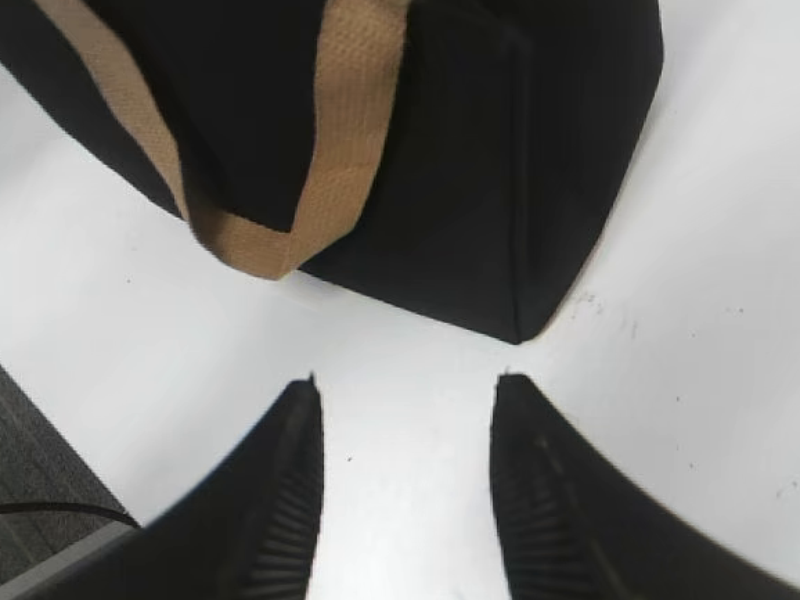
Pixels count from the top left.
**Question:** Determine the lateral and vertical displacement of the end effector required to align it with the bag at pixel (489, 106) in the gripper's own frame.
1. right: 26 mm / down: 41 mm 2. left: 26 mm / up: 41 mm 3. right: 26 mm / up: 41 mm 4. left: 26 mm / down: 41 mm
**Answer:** 3.

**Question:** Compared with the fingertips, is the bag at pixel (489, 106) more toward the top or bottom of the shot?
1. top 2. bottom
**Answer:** 1.

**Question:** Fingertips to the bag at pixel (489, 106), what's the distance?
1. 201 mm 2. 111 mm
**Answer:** 2.

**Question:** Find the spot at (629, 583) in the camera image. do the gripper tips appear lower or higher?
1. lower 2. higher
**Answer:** 2.

